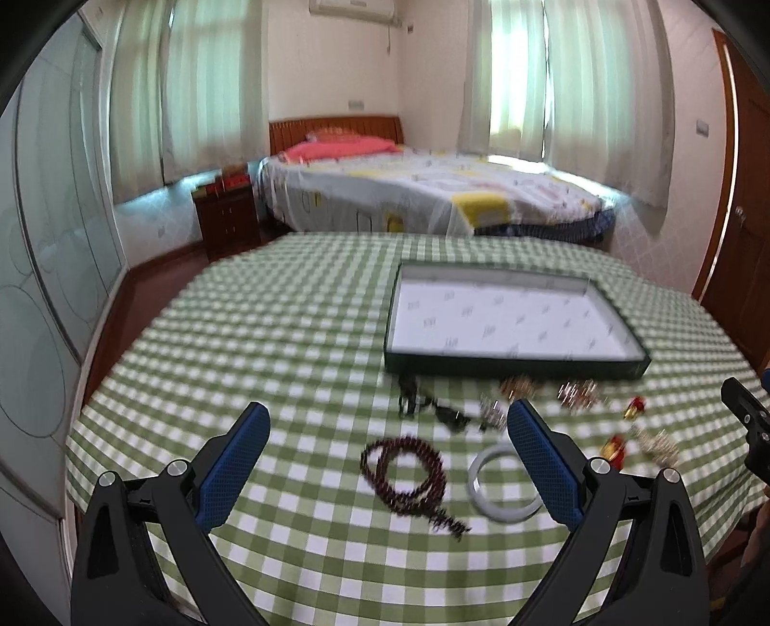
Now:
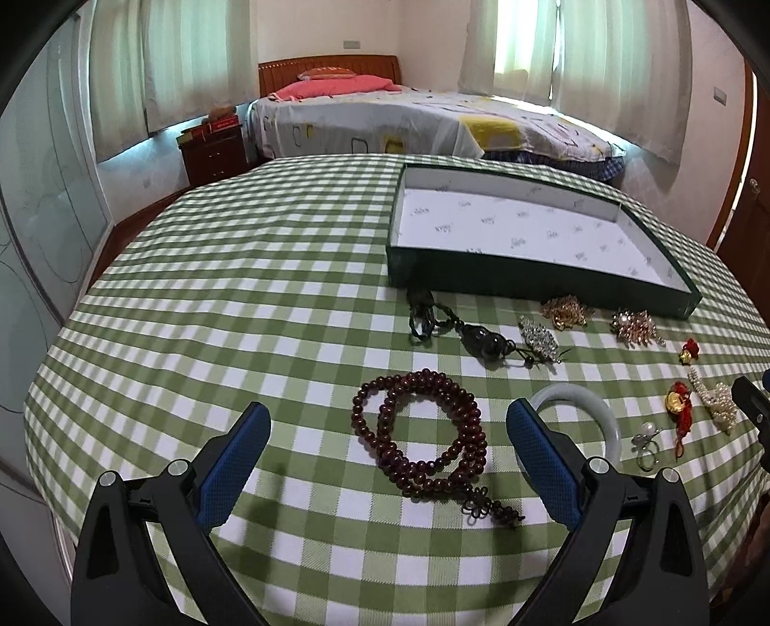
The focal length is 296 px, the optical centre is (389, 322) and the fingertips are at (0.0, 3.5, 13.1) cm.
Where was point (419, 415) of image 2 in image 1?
[403, 464]
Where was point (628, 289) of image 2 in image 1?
[574, 365]
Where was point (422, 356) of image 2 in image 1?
[407, 425]
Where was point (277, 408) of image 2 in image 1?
[309, 459]
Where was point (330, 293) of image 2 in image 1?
[343, 379]
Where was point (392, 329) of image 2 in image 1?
[387, 406]
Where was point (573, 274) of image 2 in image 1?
[524, 361]
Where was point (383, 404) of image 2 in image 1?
[380, 457]
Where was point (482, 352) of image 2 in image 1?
[449, 422]
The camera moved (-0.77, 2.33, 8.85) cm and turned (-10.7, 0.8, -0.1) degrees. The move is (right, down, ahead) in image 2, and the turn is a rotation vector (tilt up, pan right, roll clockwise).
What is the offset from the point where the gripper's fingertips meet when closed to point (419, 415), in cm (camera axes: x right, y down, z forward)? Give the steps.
Same point in image 1: (403, 464)
Lens distortion: small
Corrected for the turn = (403, 464) rotated by (10.7, -0.8, 0.1) degrees = (398, 401)
Shift in x = 398 − 419 = -21 px
Pixels from centre = 398 − 389 = 9 px
Depth = (focal length × move right − pixels from centre × move ahead) ÷ shift = (296 × (-0.77) − 9 × 8.85) ÷ (-21) = (-227.92 − 79.65) ÷ (-21) = -307.57 ÷ (-21) = 14.6 cm
Right of the camera ≈ 1.6 cm
Down from the camera ≈ 4.8 cm
Offset = (right, down, depth) − fingertips = (1.6, 4.8, 14.6) − (0.0, 3.5, 13.1) = (1.6, 1.3, 1.5) cm
Between the fingers? maybe
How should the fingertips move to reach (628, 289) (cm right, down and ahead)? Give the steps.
Same point in image 1: (574, 365)
Lens distortion: too large to triangulate
Depth by eye ≈ 18.6 cm
Right of the camera ≈ 20.0 cm
Down from the camera ≈ -2.7 cm
Offset = (right, down, depth) − fingertips = (20.0, -2.7, 18.6) − (0.0, 3.5, 13.1) = (20.0, -6.2, 5.5) cm
Between the fingers? no
